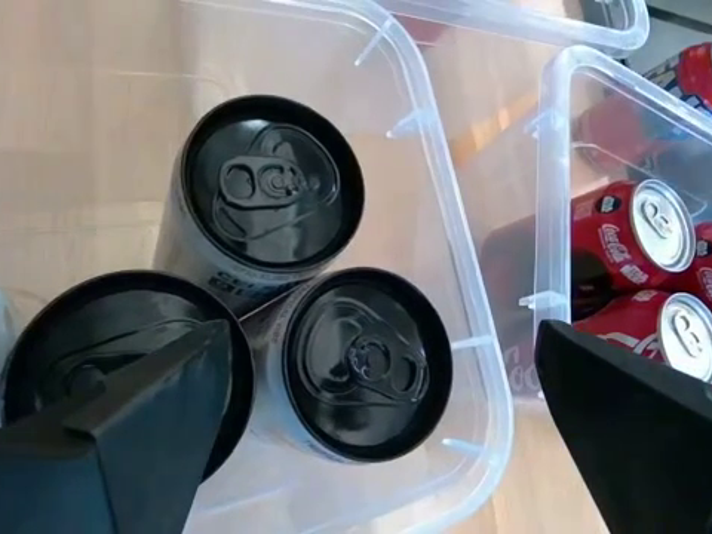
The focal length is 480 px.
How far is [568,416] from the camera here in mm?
99

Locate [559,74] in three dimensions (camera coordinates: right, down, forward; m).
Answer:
(0.097, -0.092, 0.233)

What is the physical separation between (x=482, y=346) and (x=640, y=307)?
145 mm

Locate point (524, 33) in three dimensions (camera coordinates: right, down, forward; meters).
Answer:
(0.080, -0.112, 0.231)

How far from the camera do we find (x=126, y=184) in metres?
0.270

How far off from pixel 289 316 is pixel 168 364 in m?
0.054

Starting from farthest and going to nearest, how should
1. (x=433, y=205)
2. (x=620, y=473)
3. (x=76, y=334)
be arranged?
(x=433, y=205) → (x=76, y=334) → (x=620, y=473)

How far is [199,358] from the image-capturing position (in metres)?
0.086

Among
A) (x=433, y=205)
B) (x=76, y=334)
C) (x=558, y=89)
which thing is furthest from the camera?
(x=558, y=89)

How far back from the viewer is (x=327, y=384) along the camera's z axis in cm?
13.3

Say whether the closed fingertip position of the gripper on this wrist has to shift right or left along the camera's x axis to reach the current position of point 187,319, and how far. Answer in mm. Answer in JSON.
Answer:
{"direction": "left", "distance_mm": 50}

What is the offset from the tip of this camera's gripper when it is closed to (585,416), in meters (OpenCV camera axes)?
(0.037, 0.010, -0.016)

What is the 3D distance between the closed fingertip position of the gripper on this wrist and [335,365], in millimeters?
31

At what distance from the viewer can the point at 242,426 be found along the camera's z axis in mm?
119

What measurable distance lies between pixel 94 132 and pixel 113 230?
0.194 ft

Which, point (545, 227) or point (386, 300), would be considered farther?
point (545, 227)

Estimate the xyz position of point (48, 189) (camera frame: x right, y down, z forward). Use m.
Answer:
(-0.164, -0.042, 0.251)

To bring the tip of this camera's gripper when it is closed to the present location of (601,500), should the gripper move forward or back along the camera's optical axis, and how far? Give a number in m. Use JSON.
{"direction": "back", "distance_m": 0.020}

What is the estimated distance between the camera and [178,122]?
0.293 meters

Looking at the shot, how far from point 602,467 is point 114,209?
0.852 ft

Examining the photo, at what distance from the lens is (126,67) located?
28.7cm

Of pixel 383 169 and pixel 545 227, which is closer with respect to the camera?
pixel 545 227

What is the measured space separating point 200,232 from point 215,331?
3.9cm

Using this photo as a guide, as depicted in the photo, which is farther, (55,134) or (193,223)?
(55,134)

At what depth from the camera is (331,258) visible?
139 millimetres

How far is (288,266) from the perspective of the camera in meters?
0.137

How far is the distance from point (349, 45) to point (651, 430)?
0.169m
